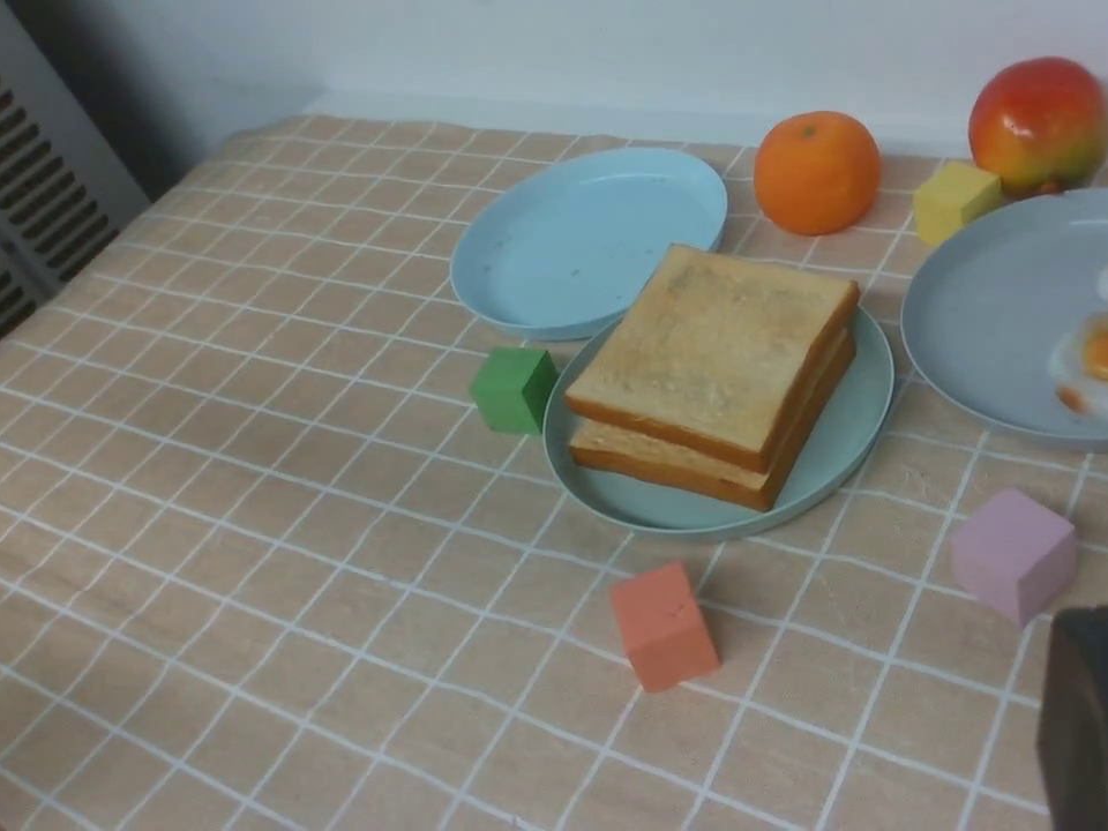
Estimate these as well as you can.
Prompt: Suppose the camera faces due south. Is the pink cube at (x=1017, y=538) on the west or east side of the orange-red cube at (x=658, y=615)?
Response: west

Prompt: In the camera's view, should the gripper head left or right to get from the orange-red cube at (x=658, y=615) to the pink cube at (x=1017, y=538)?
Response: right

